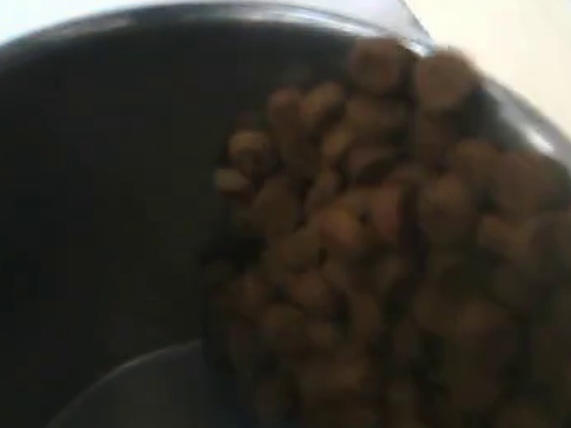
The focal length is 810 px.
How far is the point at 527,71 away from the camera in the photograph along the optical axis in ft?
1.632

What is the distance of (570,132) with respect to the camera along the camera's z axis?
50.8cm

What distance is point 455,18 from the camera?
0.529 meters

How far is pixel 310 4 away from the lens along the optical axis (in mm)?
563

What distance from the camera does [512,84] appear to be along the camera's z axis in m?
0.526

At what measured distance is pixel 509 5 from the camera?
463 mm
